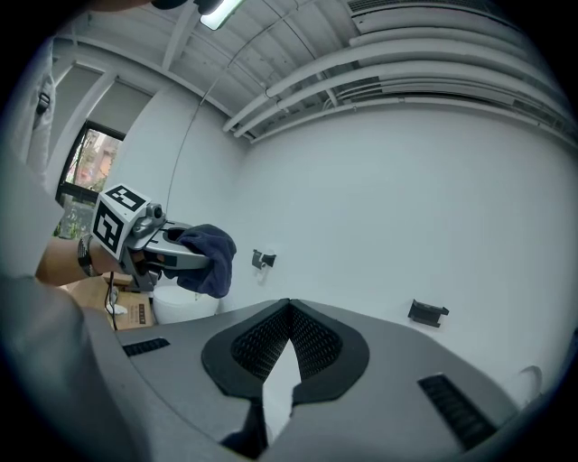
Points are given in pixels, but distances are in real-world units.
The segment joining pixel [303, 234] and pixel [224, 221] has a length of 1.274 m.
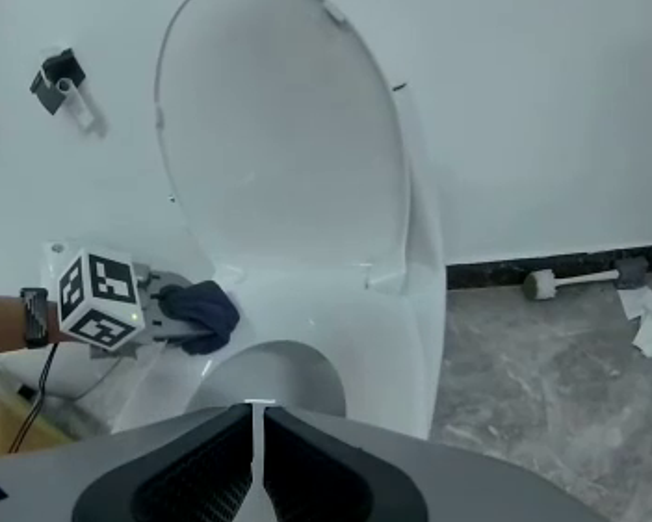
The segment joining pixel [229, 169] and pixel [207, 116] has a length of 0.081 m.
